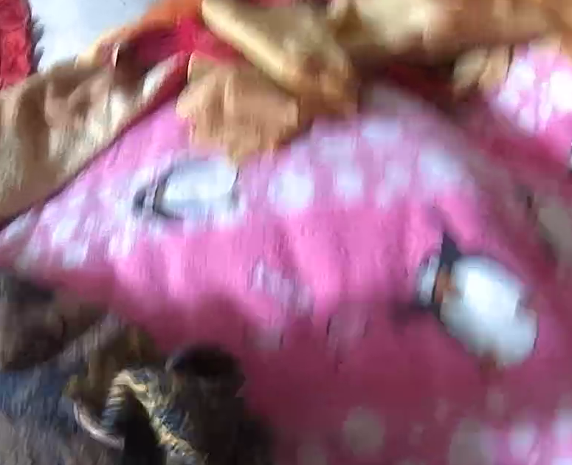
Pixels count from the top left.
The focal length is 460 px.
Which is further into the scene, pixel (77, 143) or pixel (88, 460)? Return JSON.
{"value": "pixel (77, 143)"}
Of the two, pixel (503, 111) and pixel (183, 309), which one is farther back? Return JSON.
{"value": "pixel (503, 111)"}
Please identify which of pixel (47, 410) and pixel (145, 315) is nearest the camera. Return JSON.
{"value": "pixel (47, 410)"}
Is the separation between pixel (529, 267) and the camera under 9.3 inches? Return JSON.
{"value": true}
